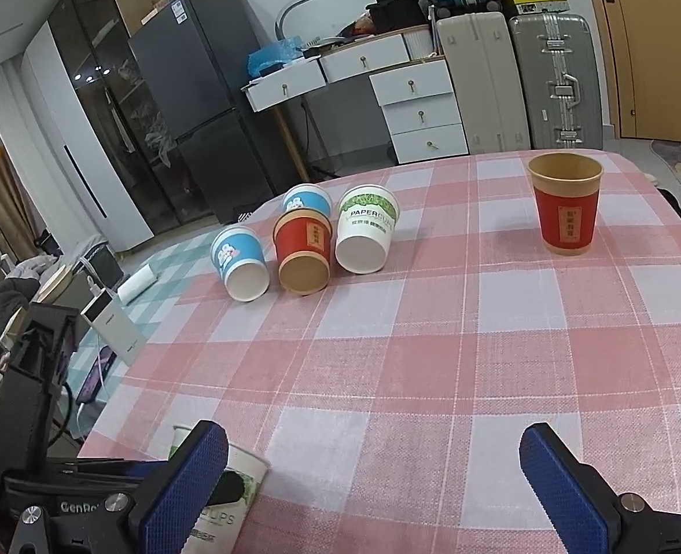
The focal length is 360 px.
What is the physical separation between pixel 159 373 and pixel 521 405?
1.302 feet

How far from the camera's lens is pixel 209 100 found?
1.713 m

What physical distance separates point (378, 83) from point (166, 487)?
1703 mm

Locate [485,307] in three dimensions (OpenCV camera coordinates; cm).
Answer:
(12.4, 2.4, 28.5)

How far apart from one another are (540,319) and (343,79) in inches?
62.63

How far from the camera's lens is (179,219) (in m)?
2.496

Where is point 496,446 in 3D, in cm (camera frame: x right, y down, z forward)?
(9.6, 10.3, 18.6)

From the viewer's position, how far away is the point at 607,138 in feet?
5.119

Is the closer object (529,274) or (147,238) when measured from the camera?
(529,274)

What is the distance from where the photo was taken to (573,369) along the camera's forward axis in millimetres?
204

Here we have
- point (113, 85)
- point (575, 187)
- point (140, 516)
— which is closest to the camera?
point (140, 516)

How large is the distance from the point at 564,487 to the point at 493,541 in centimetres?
11.7

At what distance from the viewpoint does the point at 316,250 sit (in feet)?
1.230

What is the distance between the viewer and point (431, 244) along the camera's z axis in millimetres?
389

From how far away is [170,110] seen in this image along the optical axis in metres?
1.800

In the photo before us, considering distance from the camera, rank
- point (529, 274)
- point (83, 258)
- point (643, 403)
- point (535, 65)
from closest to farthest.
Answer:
point (643, 403) → point (529, 274) → point (535, 65) → point (83, 258)

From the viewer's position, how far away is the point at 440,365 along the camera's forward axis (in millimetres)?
254

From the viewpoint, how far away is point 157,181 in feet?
7.589

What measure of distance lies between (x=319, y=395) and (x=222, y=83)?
1.893 meters

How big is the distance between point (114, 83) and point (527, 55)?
8.213 feet

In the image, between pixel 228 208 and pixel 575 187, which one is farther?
pixel 228 208

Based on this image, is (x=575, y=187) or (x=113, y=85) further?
(x=113, y=85)

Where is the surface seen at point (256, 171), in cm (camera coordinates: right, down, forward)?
(-48.3, -61.1, 194.3)
